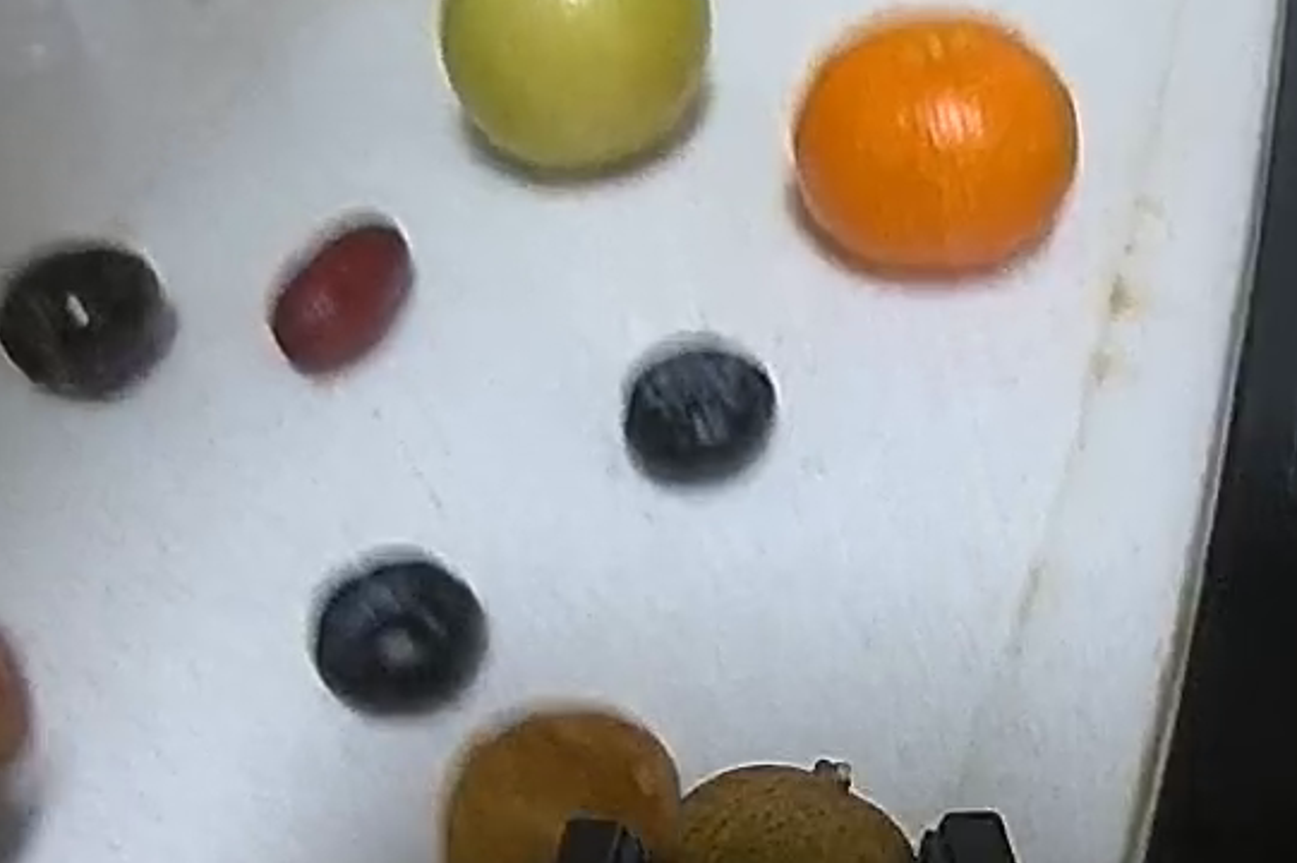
Prompt: Is it untrue that the dark glossy fruit at pixel (85, 320) is not right of the orange at pixel (938, 125)?
Response: no

Prompt: Is the dark glossy fruit at pixel (85, 320) the wrong answer to 'which is more to the right in this image, the dark glossy fruit at pixel (85, 320) or the orange at pixel (938, 125)?'
Response: yes

